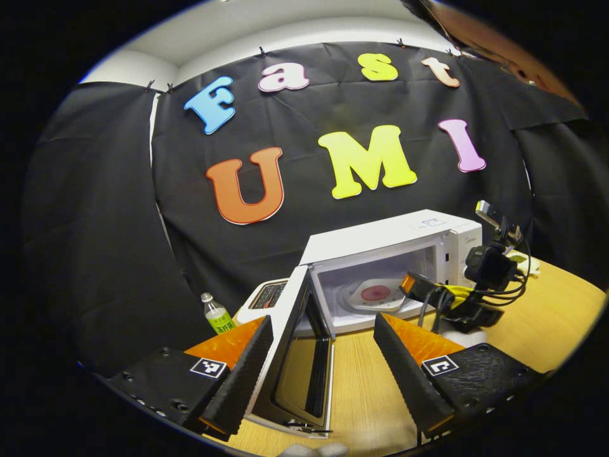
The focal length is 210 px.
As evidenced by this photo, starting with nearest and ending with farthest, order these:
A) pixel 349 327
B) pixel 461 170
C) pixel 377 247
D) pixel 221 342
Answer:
pixel 221 342
pixel 377 247
pixel 349 327
pixel 461 170

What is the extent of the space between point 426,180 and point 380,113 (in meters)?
0.362

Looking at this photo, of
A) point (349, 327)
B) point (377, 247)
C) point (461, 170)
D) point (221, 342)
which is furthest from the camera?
point (461, 170)

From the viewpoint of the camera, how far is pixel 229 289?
0.749 metres

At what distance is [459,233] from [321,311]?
0.336 meters

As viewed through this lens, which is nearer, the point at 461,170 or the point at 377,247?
the point at 377,247

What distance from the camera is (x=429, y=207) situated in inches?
26.61

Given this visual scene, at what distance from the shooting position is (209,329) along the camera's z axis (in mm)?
714

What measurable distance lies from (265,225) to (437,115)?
2.960 feet

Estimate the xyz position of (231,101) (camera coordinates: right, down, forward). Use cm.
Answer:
(-33.0, -60.4, 65.7)

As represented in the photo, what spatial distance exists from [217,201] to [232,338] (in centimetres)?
68.3

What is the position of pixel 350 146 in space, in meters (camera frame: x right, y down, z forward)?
(0.164, -0.349, 0.684)

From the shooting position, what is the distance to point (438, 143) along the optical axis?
62.9cm

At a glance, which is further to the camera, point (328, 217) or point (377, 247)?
point (328, 217)

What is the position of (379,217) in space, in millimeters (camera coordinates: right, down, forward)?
(275, -48, 713)

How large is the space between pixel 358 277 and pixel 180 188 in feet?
2.419

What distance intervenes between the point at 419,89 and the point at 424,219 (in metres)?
0.723

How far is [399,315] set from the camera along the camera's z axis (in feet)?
1.266

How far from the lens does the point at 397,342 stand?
0.089m

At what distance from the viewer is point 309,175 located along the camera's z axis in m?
0.705

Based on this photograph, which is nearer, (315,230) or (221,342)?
(221,342)

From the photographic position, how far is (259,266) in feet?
2.368

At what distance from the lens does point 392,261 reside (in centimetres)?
54.1
